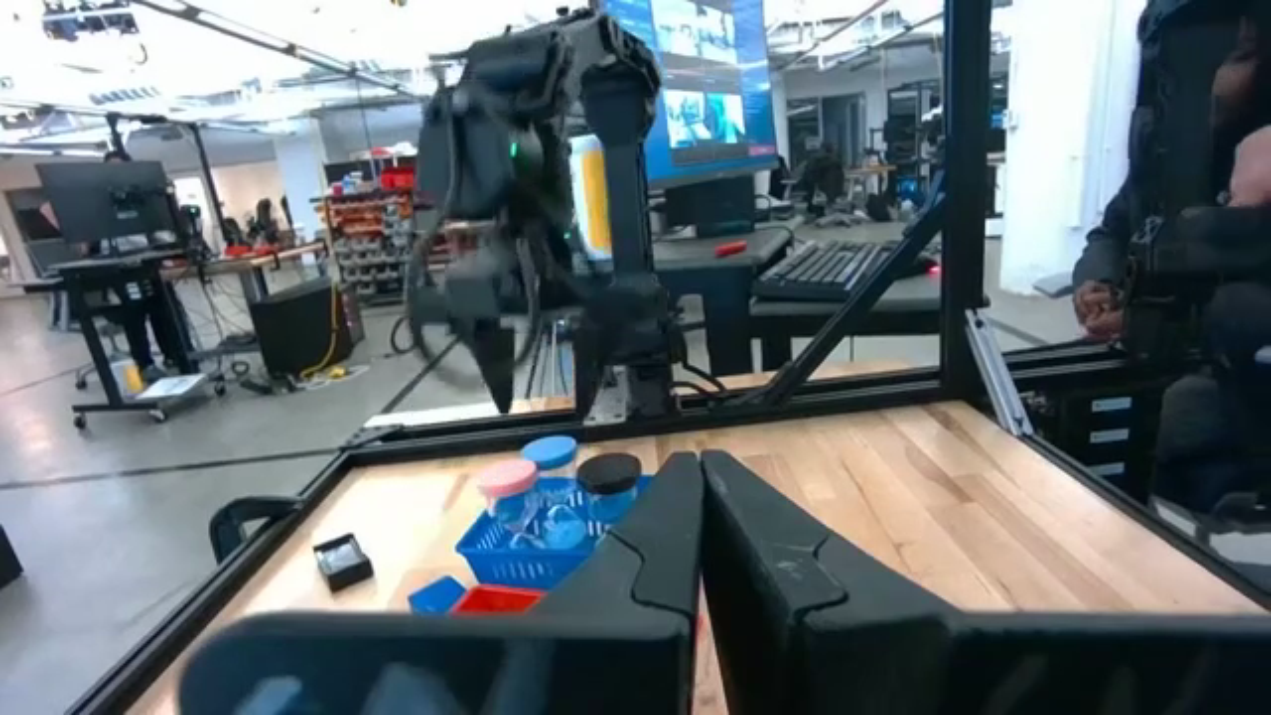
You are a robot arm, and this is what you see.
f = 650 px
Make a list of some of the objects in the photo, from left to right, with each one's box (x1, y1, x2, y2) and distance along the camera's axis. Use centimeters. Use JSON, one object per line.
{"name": "black computer monitor", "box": [36, 161, 181, 244], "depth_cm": 328.8}
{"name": "black rolling cart", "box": [36, 163, 224, 429], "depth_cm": 343.6}
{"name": "small black box", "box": [250, 278, 361, 377], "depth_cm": 411.2}
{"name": "small black box", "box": [314, 534, 373, 592], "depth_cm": 53.2}
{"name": "blue plastic basket", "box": [457, 479, 608, 590], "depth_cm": 45.4}
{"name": "clear jar", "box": [477, 459, 540, 548], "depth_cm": 45.4}
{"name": "blue plastic part", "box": [520, 435, 578, 471], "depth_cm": 49.0}
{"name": "clear jar", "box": [520, 435, 586, 550], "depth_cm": 48.3}
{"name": "blue plastic part", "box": [544, 504, 586, 550], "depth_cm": 45.4}
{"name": "clear jar", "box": [578, 453, 641, 526], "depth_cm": 43.2}
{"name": "large monitor", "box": [596, 0, 777, 189], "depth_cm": 123.9}
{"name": "black keyboard", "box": [753, 240, 939, 302], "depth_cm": 108.7}

